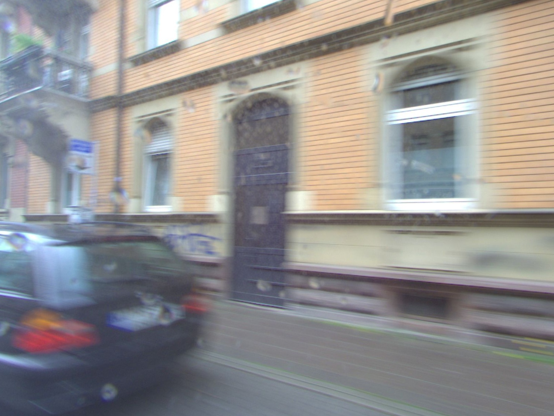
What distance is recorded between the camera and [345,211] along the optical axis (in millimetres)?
5324

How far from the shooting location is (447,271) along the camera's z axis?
14.9ft

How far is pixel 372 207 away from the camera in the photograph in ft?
16.9

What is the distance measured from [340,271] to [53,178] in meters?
8.82

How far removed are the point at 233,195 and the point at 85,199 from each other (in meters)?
4.47

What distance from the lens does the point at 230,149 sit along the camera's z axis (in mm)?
6924

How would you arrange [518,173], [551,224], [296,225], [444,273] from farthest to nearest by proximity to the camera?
[296,225] → [444,273] → [518,173] → [551,224]

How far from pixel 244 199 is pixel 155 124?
9.60 ft

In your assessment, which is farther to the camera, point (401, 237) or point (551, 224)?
point (401, 237)

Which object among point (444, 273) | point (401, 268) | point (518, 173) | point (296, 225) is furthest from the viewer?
point (296, 225)

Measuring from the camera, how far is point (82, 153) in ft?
27.5

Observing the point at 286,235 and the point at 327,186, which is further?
the point at 286,235

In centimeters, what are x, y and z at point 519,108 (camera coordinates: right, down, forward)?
(286, -113, 418)

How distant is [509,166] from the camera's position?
13.9 feet

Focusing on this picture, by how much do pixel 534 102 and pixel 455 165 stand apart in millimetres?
1113

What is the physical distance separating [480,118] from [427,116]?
0.76 m

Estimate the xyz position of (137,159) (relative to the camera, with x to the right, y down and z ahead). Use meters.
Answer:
(-3.15, -1.05, 8.39)

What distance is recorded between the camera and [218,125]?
695 cm

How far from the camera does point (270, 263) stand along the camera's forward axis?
6.32 metres

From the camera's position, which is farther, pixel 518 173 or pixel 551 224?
pixel 518 173

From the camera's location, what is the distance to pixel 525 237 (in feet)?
13.4

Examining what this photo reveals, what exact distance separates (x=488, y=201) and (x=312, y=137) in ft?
8.78

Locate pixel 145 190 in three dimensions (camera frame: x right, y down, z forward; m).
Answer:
(-3.02, -0.39, 8.50)
